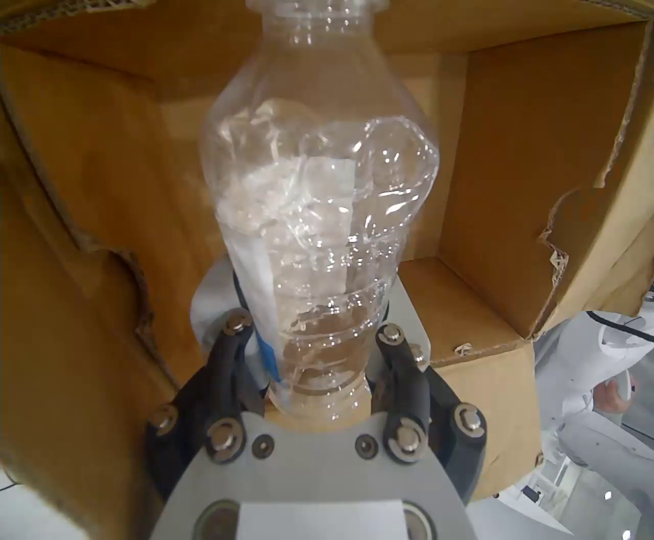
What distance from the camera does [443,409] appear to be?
7.2 cm

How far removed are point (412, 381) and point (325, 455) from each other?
0.115 ft

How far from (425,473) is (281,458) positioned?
0.032 m

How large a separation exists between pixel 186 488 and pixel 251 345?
0.045 m

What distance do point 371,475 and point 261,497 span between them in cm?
2.4

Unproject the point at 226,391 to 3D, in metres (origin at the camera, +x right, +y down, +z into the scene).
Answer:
(-0.027, 0.035, 0.070)

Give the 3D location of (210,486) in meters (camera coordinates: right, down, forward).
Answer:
(-0.024, 0.046, 0.050)

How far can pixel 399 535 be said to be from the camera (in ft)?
0.141

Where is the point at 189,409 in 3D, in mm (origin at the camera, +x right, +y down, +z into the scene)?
(-38, 40, 69)

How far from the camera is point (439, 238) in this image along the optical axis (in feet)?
0.940

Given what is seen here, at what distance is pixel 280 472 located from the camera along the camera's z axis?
0.171 feet

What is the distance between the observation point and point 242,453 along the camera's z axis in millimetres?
55

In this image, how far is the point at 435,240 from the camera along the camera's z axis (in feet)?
0.945

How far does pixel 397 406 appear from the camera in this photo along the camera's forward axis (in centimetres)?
6.6

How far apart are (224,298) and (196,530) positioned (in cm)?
7.0

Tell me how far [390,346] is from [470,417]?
0.100ft

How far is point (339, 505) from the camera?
47 mm

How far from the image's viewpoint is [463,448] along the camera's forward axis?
2.45 inches
